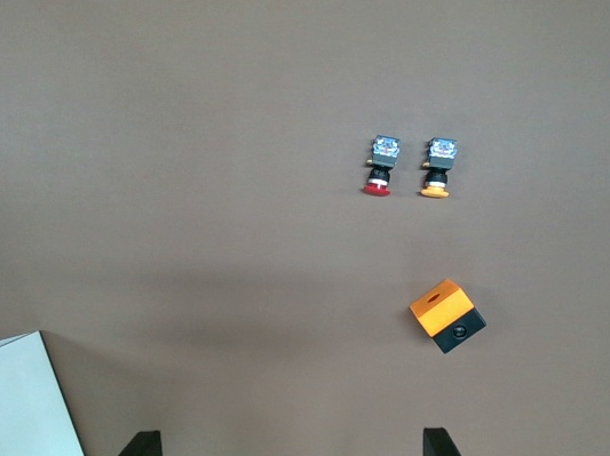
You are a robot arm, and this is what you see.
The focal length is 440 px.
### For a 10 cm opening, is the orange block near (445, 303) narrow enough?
yes

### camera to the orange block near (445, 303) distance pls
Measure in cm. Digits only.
59.6

